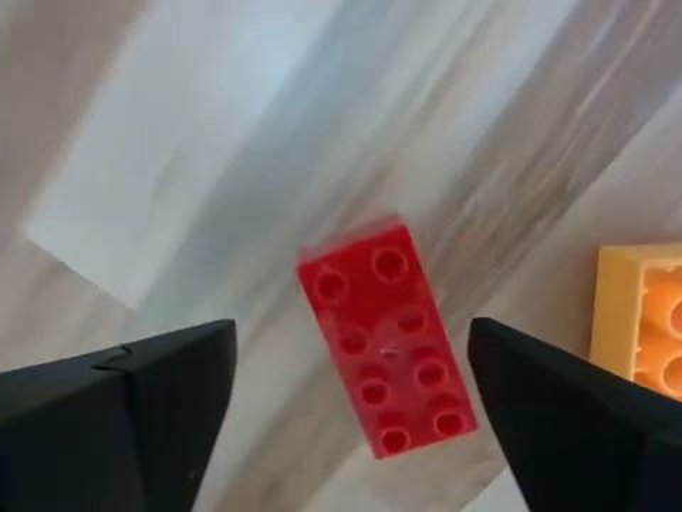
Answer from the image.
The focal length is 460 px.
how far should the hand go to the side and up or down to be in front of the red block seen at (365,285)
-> Right 3 millimeters and up 10 millimeters
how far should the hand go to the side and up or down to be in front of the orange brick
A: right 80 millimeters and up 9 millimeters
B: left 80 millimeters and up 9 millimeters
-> A
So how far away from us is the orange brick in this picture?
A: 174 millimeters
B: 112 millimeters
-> B
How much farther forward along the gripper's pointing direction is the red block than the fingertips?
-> 11 millimeters
